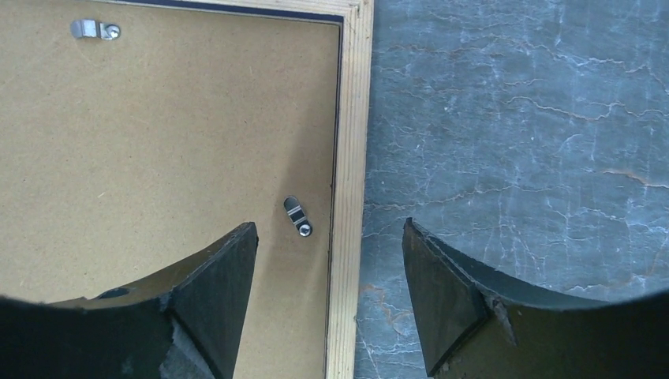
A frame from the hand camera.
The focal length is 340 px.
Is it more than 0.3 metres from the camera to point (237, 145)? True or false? False
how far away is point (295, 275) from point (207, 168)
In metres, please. Straight line: 0.076 metres.
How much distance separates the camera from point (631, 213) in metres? The camera is 0.217 metres from point (631, 213).
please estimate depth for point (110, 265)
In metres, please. Approximately 0.179 metres.
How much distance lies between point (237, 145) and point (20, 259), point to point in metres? Close to 0.124 metres.
